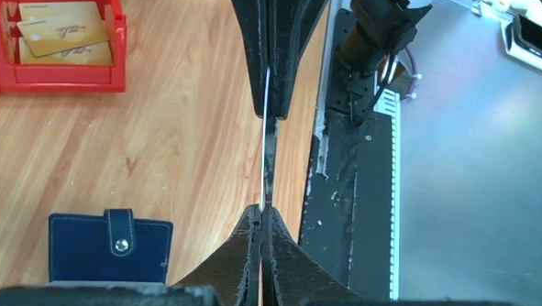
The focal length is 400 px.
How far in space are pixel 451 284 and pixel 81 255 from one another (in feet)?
1.405

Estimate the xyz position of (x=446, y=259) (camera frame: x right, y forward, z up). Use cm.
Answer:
(22.5, 50.5, -13.7)

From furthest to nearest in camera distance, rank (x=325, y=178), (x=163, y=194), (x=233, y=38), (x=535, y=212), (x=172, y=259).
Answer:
(x=535, y=212) → (x=233, y=38) → (x=325, y=178) → (x=163, y=194) → (x=172, y=259)

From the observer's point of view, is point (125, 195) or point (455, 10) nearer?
point (125, 195)

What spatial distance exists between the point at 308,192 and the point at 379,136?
14.8 cm

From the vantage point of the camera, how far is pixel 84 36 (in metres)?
0.468

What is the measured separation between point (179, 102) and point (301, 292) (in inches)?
17.17

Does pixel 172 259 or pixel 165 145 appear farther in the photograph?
pixel 165 145

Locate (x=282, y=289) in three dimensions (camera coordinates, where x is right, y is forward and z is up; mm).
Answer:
(2, 75, -26)

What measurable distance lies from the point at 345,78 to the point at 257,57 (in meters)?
0.446

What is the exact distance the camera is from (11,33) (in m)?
0.438

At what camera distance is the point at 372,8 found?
1.624 feet

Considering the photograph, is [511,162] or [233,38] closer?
[233,38]

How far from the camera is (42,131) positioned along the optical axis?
413 mm

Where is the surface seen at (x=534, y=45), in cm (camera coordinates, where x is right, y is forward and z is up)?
(51.2, 78.1, 21.0)

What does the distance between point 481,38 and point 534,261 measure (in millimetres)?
423

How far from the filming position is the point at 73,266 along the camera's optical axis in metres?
0.343

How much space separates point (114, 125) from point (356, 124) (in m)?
0.314

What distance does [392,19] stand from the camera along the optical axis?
0.484 metres

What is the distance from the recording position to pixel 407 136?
1.902ft

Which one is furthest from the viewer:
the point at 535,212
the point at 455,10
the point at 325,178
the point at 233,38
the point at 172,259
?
the point at 455,10

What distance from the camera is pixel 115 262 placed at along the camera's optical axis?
1.142 feet

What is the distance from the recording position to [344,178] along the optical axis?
1.673 ft
